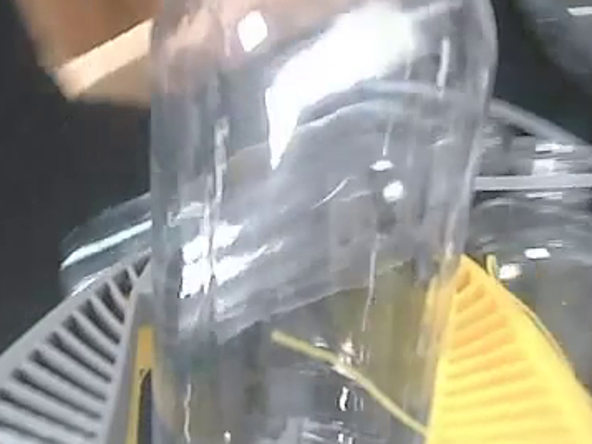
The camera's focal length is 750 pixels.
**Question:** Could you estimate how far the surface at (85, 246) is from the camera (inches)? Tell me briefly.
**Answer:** The surface at (85, 246) appears at a camera distance of 9.1 inches.

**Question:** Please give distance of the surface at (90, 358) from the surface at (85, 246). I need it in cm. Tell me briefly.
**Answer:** The straight-line distance between the surface at (90, 358) and the surface at (85, 246) is 13.4 centimeters.

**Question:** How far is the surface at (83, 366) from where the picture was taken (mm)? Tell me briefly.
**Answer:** From the lens, the surface at (83, 366) is about 100 millimeters away.

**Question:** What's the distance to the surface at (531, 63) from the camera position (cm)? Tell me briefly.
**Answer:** The range from the camera to the surface at (531, 63) is 20.3 centimeters.

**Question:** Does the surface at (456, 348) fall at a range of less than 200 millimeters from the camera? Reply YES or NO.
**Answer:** YES

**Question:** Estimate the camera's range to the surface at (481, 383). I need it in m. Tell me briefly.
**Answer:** From the viewpoint of this photo, the surface at (481, 383) is 0.101 meters away.

